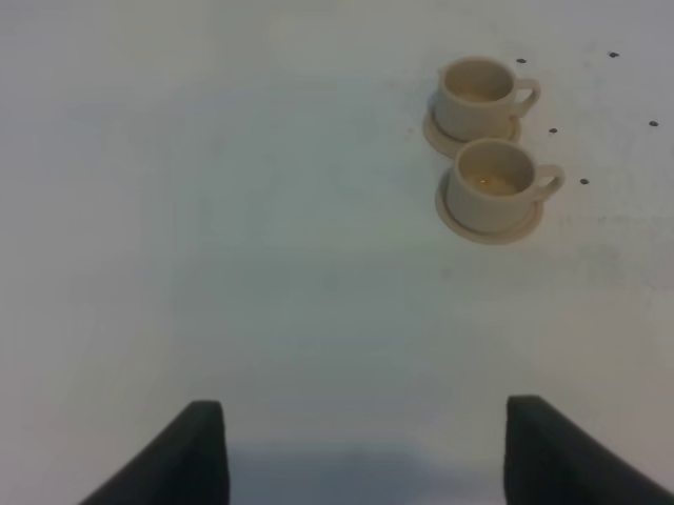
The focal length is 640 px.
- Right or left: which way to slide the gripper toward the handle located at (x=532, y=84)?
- Relative to the end effector, the handle located at (x=532, y=84) falls on the right.
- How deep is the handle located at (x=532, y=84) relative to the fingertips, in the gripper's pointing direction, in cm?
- In the pointing direction, the distance still to close between the jaws and the handle located at (x=532, y=84) is 36.2 cm.
